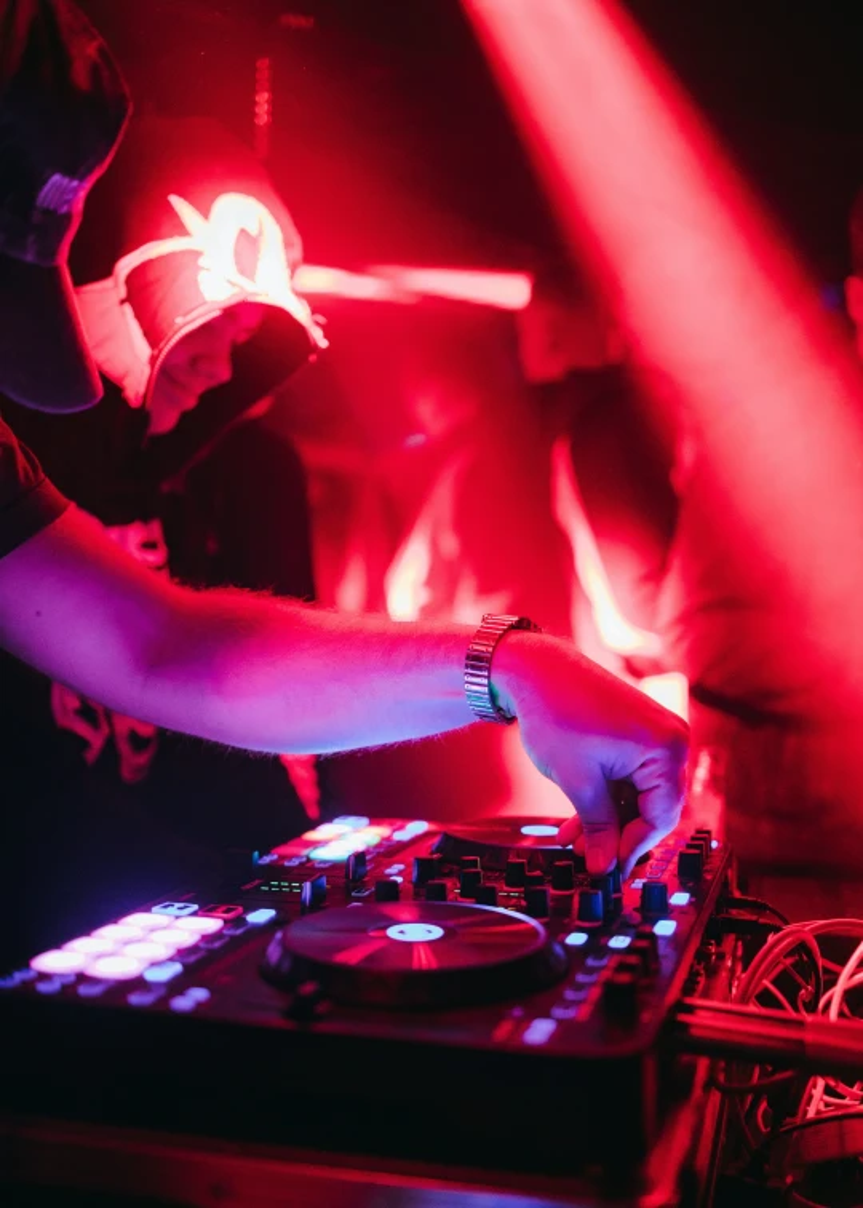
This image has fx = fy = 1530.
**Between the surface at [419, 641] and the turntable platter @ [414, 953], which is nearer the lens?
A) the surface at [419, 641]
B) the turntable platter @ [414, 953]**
B

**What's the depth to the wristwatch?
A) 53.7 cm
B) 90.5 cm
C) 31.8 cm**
B

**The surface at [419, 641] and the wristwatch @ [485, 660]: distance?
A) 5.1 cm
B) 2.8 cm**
A

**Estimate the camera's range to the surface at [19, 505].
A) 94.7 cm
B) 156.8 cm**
A

